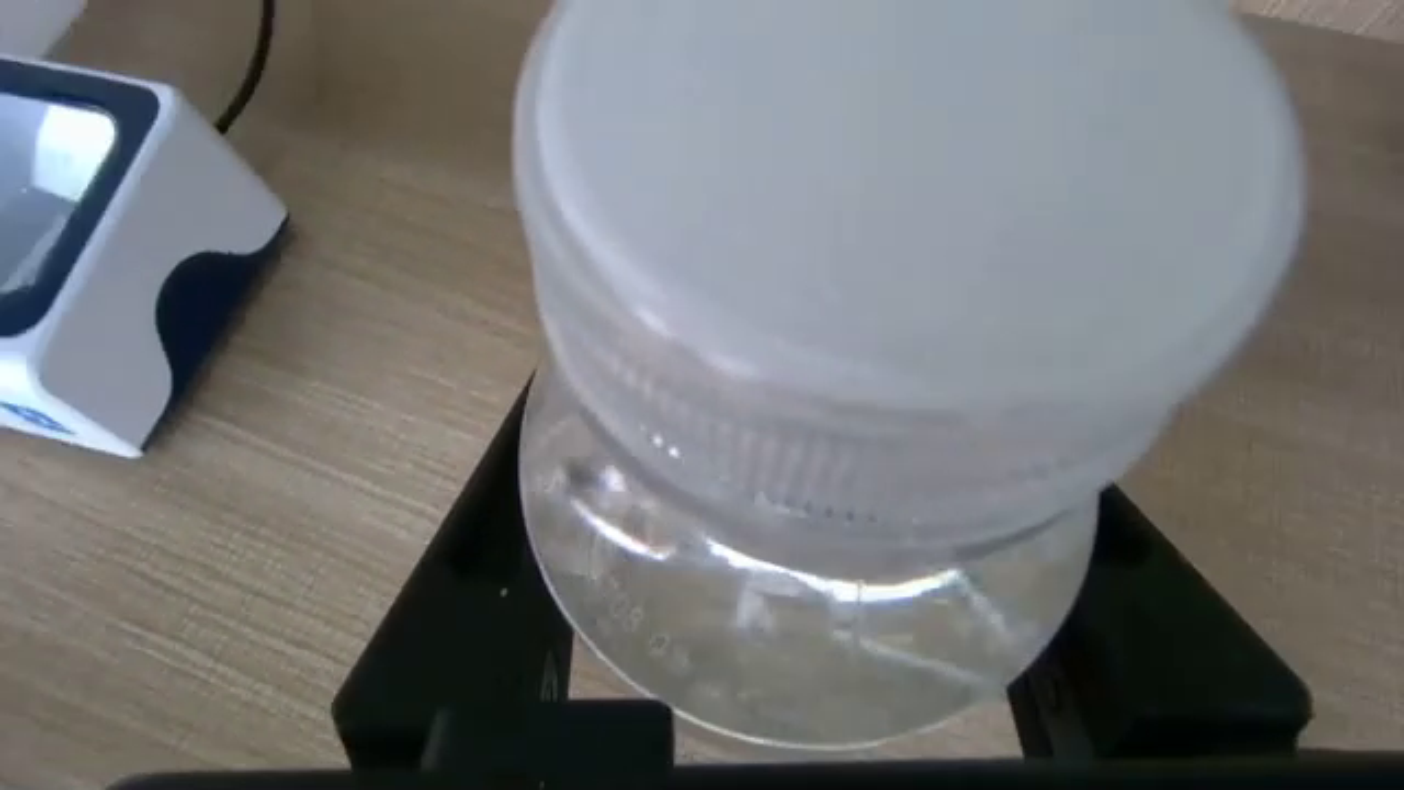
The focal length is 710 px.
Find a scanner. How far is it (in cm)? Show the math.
Location: (88, 242)
Opposite edges: (144, 82), (144, 448)
Size in pixels = 448 − 82 = 366 px
Real size ≈ 12.4 cm
Depth = focal length × real size / size in pixels = 710 × 12.4 / 366 = 24.1 cm
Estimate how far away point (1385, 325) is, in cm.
27.3
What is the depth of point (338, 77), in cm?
32.2
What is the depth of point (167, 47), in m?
0.324
